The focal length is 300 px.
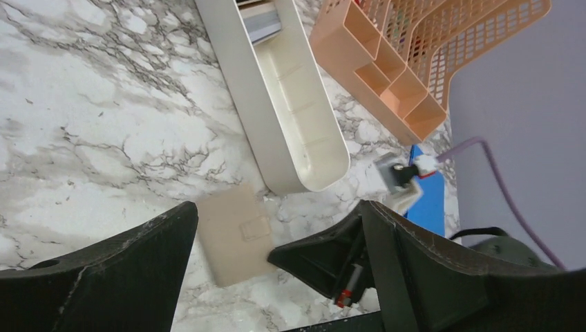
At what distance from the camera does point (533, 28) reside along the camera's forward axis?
76.1 cm

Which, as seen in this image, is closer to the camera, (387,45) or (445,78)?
(387,45)

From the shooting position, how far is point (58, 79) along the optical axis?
0.287 metres

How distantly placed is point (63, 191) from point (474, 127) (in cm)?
93.0

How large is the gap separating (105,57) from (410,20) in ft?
2.209

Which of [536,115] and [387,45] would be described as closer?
[387,45]

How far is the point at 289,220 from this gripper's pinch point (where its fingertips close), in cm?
29.2

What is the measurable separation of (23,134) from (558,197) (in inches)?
37.03

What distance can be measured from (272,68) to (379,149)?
0.906ft

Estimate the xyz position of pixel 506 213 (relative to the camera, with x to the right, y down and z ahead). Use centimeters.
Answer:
(53.2, 11.0, 74.9)

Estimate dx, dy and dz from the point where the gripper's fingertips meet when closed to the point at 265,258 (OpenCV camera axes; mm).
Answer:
(-27, 81, 187)

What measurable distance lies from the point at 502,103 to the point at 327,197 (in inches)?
24.69

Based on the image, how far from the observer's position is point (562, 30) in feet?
2.337

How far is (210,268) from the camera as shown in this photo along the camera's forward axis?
1.157ft

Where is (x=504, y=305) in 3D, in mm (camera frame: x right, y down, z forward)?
(38, 24, 53)

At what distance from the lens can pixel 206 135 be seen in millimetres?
376

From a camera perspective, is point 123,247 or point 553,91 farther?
point 553,91

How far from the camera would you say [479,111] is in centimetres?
84.1

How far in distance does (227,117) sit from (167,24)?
0.431 ft

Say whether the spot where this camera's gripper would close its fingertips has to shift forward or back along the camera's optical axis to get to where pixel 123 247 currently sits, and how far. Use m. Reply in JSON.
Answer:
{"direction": "back", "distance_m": 0.063}

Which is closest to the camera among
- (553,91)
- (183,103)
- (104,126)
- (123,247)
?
(123,247)

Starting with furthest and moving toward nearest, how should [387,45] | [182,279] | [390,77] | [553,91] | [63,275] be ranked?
[553,91], [390,77], [387,45], [182,279], [63,275]

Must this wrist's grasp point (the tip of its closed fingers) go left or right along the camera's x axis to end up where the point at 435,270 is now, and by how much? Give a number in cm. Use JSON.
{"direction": "right", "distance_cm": 4.3}

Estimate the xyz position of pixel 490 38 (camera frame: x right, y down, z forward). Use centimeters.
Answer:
(42.3, -28.4, 64.1)

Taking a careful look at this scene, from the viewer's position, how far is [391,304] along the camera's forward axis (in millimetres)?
109

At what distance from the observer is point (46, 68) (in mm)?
283

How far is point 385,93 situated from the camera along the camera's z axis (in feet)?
2.001
